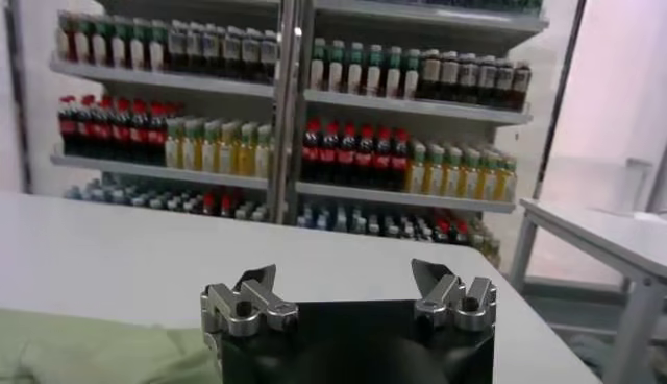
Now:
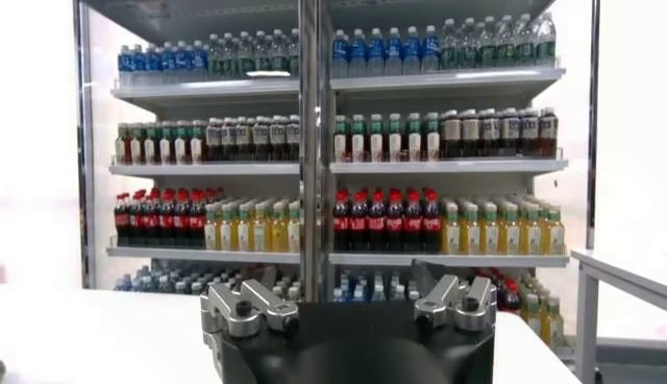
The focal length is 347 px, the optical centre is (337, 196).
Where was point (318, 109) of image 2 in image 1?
[298, 29]
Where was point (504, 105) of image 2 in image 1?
[485, 52]
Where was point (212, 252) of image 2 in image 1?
[172, 170]
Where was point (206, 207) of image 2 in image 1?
[168, 122]
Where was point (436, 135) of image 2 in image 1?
[415, 73]
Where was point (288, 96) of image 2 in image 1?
[264, 8]
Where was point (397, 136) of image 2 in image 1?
[377, 69]
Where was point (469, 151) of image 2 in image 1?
[444, 95]
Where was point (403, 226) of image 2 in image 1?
[372, 163]
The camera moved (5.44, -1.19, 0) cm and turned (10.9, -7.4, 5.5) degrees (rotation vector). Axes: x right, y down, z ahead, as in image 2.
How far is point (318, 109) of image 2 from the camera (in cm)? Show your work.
In image 1: (298, 29)
Lens distortion: small
Corrected for the turn = (298, 29) rotated by (-10.9, 7.4, -5.5) degrees = (333, 107)
Disparity in x = 333 − 318 = 15 px
Pixels from centre = 333 − 337 = -4 px
Depth = (focal length × move right − pixels from centre × move ahead) ÷ disparity = (347 × 5.44 − (-4) × 0) ÷ 15 = (1887.68 − 0) ÷ 15 = 1887.68 ÷ 15 = 125.8 cm
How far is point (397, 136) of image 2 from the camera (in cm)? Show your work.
In image 1: (377, 69)
Lens distortion: small
Corrected for the turn = (377, 69) rotated by (-10.9, 7.4, -5.5) degrees = (411, 133)
Disparity in x = 411 − 397 = 14 px
Pixels from centre = 411 − 337 = 74 px
Depth = (focal length × move right − pixels from centre × move ahead) ÷ disparity = (347 × 5.44 − 74 × 0) ÷ 14 = (1887.68 − 0) ÷ 14 = 1887.68 ÷ 14 = 134.8 cm
